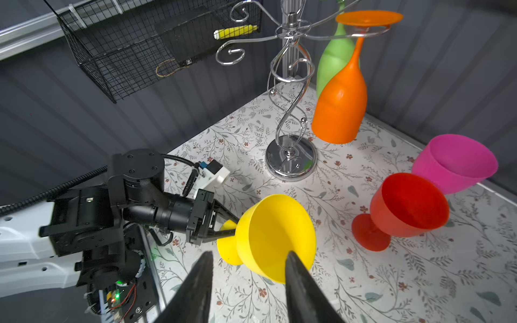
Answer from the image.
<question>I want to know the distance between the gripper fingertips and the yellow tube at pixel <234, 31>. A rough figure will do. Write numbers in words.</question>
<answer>four hundred forty millimetres</answer>
